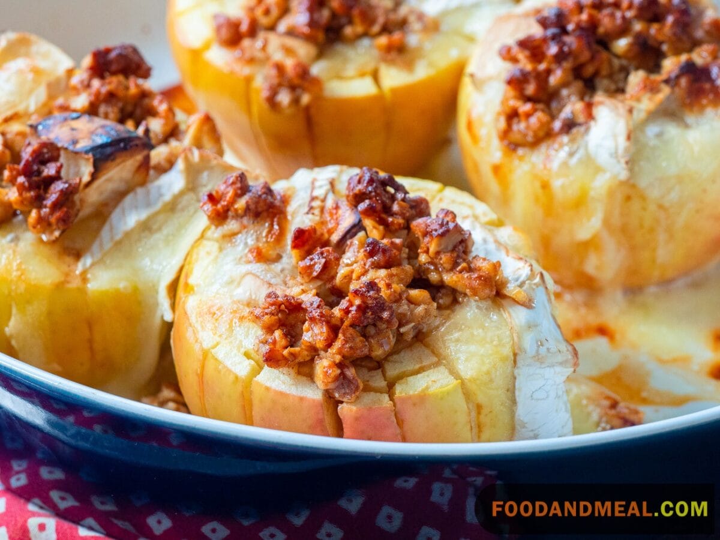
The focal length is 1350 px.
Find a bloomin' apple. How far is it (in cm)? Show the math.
Pixel: (396, 391)
Edges: (177, 310), (572, 368)
Size in the image = sqrt((572 - 177)^2 + (368 - 310)^2) = 399 px
Real size: about 8.1 cm
Depth = focal length * real size / size in the image = 1350 * 8.1 / 399 = 27.4 cm
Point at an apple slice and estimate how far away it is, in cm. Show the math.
Pixel: (292, 404)
Edges: (252, 386), (339, 424)
Size in the image = sqrt((339 - 252)^2 + (424 - 386)^2) = 95 px
Real size: about 1.9 cm
Depth = focal length * real size / size in the image = 1350 * 1.9 / 95 = 27.0 cm
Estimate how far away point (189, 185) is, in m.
0.308
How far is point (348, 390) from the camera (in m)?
0.260
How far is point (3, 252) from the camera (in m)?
0.294
